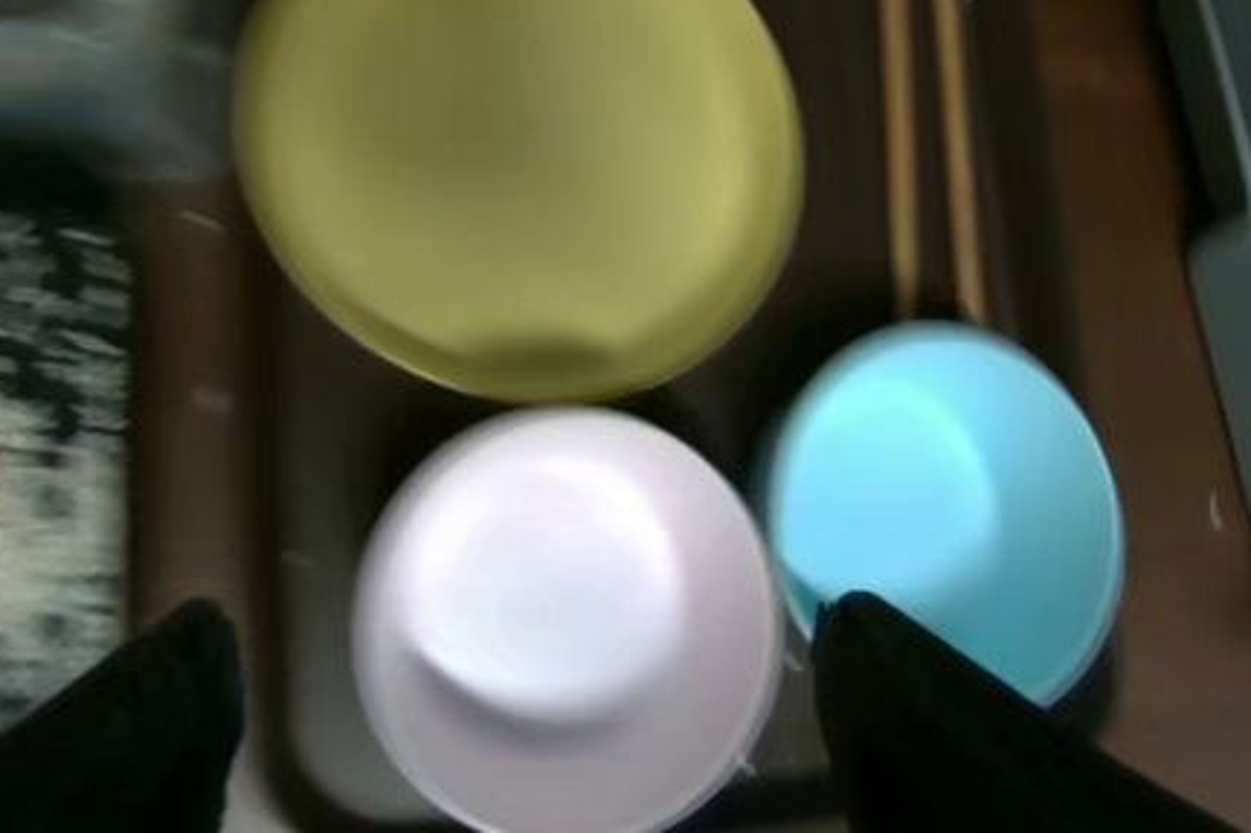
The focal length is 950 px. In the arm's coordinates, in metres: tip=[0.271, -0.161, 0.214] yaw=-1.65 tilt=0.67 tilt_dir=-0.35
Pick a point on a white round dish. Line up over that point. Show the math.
White round dish: at (567, 619)
Going straight down, the gripper lands at: (388, 546)
Offset right in the image ≈ 0.061 m
Offset up in the image ≈ -0.025 m
Image right, in the arm's axes = (cos(yaw), sin(yaw)) = (cos(-1.65), sin(-1.65)) = (-0.079, -0.997)
Image up, in the arm's axes = (-sin(yaw), cos(yaw)) = (0.997, -0.079)
Move = offset right × image right + offset up × image up = 0.061 × (-0.079, -0.997) + (-0.025) × (0.997, -0.079) = (-0.030, -0.059) m
Target = tip + move = (0.271, -0.161) + (-0.030, -0.059) = (0.241, -0.220) m
Distance to move = √((-0.030)² + (-0.059)²) = 0.066 m
Already lined up (within 0.02 m)? 0.066 ≥ 0.02, so no
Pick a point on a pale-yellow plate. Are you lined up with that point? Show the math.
Pale-yellow plate: at (518, 117)
Going straight down, the gripper lands at: (388, 546)
Offset right in the image ≈ 0.043 m
Offset up in the image ≈ 0.144 m
Image right, in the arm's axes = (cos(yaw), sin(yaw)) = (cos(-1.65), sin(-1.65)) = (-0.079, -0.997)
Image up, in the arm's axes = (-sin(yaw), cos(yaw)) = (0.997, -0.079)
Move = offset right × image right + offset up × image up = 0.043 × (-0.079, -0.997) + 0.144 × (0.997, -0.079) = (0.140, -0.054) m
Target = tip + move = (0.271, -0.161) + (0.140, -0.054) = (0.411, -0.215) m
Distance to move = √(0.140² + (-0.054)²) = 0.150 m
Lined up (within 0.02 m)? 0.150 ≥ 0.02, so no
